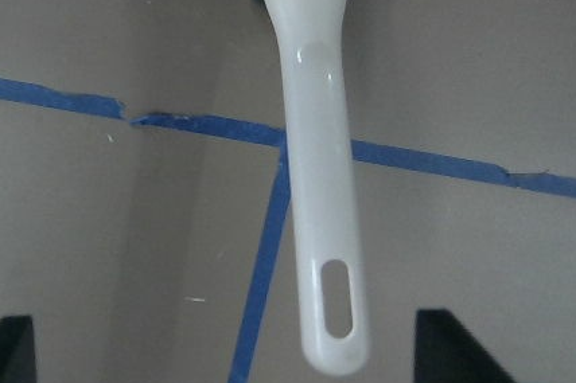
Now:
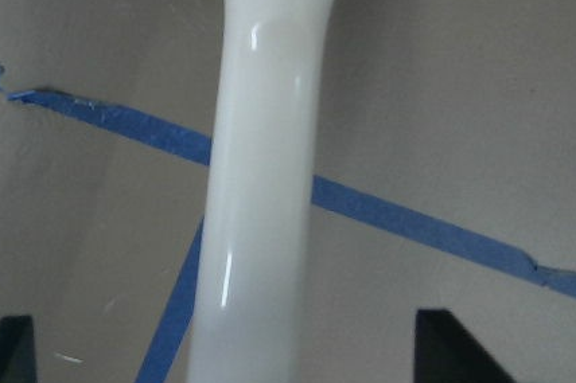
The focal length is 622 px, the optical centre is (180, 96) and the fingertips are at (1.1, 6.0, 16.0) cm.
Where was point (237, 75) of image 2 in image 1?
[294, 82]
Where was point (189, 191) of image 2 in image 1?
[261, 166]
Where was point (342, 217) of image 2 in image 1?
[369, 164]
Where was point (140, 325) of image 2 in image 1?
[242, 266]
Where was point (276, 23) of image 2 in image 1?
[311, 45]
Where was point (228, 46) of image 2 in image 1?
[284, 67]
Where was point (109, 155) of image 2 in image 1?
[203, 150]
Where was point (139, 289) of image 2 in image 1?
[237, 241]
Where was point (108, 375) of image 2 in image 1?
[225, 306]
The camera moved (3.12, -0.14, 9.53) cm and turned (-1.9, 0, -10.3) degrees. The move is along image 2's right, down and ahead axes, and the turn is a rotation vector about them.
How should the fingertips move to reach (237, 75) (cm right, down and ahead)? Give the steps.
Same point in image 1: (294, 82)
Lens distortion: small
With the camera's turn undone = (294, 82) rotated by (1.9, 0, 10.3) degrees = (297, 82)
Shift in x = 297 − 237 = 60 px
Pixels from centre = 297 − 180 = 117 px
Depth = (focal length × move right − pixels from centre × move ahead) / shift = (622 × 3.12 − 117 × 9.53) / 60 = (1940.64 − 1115.01) / 60 = 825.63 / 60 = 13.8 cm
Right of the camera = (x − centre x) × depth / focal length = (237 − 180) × 13.8 / 622 = 1.3 cm
Down from the camera = (y − centre y) × depth / focal length = (75 − 96) × 13.8 / 622 = -0.5 cm
From the fingertips = (right, down, depth) − fingertips = (1.3, -0.5, 13.8) − (1.1, 6.0, 16.0) = (0.2, -6.5, -2.2) cm
Between the fingers? no
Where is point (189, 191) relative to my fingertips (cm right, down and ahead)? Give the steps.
Same point in image 1: (261, 166)
Lens distortion: small
With the camera's turn undone = (261, 166) rotated by (1.9, 0, 10.3) degrees = (249, 159)
Shift in x = 249 − 189 = 60 px
Pixels from centre = 249 − 180 = 69 px
Depth = (focal length × move right − pixels from centre × move ahead) / shift = (622 × 3.12 − 69 × 9.53) / 60 = (1940.64 − 657.57) / 60 = 1283.07 / 60 = 21.4 cm
Right of the camera = (x − centre x) × depth / focal length = (189 − 180) × 21.4 / 622 = 0.3 cm
Down from the camera = (y − centre y) × depth / focal length = (191 − 96) × 21.4 / 622 = 3.3 cm
From the fingertips = (right, down, depth) − fingertips = (0.3, 3.3, 21.4) − (1.1, 6.0, 16.0) = (-0.8, -2.7, 5.4) cm
Between the fingers? no
